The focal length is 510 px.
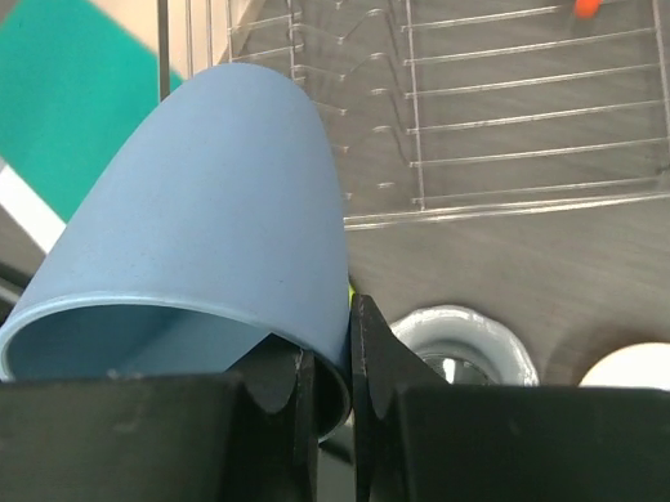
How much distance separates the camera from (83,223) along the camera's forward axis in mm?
107

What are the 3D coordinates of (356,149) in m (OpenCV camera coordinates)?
(0.020, -0.094, 0.468)

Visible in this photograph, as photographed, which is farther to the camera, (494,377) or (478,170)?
(478,170)

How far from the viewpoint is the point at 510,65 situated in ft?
1.42

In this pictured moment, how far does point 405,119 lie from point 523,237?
0.488ft

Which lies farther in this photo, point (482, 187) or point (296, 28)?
point (296, 28)

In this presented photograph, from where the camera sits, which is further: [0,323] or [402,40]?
[0,323]

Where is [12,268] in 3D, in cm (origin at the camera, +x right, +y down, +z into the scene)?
(-36.4, 1.9, 57.4)

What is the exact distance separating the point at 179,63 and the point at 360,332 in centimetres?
49.0

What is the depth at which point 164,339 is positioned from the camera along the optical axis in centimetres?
14.8

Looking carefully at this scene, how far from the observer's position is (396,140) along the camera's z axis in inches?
18.01

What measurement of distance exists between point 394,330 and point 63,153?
0.41 meters

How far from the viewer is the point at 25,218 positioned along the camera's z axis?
562 mm

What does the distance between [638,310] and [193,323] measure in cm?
37.6

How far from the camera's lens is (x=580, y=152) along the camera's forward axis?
41.3 centimetres

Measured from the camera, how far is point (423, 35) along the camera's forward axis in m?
0.45

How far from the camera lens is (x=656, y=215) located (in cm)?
39.5

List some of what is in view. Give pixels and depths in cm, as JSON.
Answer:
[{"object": "light blue cup", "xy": [191, 252], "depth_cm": 9.5}]
